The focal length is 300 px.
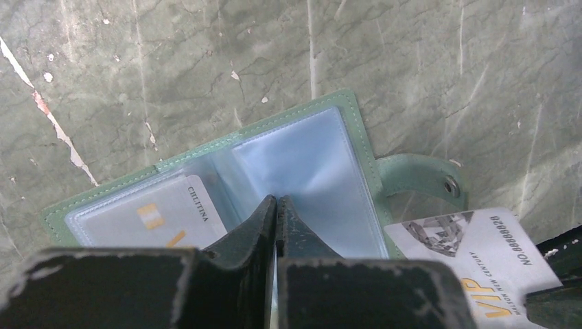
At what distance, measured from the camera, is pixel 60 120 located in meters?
0.135

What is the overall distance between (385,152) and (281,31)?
0.262 feet

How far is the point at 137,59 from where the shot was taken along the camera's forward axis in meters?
0.132

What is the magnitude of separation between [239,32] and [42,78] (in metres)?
0.089

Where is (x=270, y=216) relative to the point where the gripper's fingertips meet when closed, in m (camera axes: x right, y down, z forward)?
(-0.001, 0.002, -0.037)

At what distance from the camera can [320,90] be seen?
0.145m

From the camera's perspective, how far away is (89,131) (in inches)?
5.40

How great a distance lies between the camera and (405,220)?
167 mm

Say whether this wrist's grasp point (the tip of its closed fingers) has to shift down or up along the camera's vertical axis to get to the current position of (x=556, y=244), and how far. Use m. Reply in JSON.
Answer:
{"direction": "down", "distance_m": 0.032}

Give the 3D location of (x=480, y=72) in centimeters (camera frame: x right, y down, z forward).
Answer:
(9.8, -4.8, 15.1)

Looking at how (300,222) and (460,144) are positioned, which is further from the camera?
(460,144)

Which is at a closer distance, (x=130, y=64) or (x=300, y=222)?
(x=300, y=222)

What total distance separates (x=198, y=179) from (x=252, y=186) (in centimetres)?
2.7

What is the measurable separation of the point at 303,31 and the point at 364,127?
0.055 m

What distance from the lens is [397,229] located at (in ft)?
0.440

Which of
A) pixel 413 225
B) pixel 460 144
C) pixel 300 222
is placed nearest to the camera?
pixel 300 222

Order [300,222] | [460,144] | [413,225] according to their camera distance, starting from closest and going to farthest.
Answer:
[300,222] < [413,225] < [460,144]

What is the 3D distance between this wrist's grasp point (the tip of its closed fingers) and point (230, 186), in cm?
2.5

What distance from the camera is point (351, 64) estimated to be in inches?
5.64

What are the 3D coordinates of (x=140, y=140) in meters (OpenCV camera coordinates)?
(-0.071, -0.012, 0.141)

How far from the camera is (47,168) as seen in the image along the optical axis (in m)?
0.139

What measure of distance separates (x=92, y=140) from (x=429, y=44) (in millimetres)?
169

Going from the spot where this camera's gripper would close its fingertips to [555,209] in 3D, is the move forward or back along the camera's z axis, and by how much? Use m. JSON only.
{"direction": "forward", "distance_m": 0.028}

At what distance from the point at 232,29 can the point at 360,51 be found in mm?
61

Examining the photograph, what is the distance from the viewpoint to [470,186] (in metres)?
0.167

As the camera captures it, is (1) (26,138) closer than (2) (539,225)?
Yes

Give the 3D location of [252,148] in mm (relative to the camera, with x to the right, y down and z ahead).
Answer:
(-18, -9, 147)
